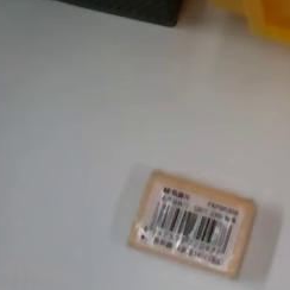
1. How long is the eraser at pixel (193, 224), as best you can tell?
3.2 centimetres.
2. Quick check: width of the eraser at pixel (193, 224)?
2.2 centimetres.
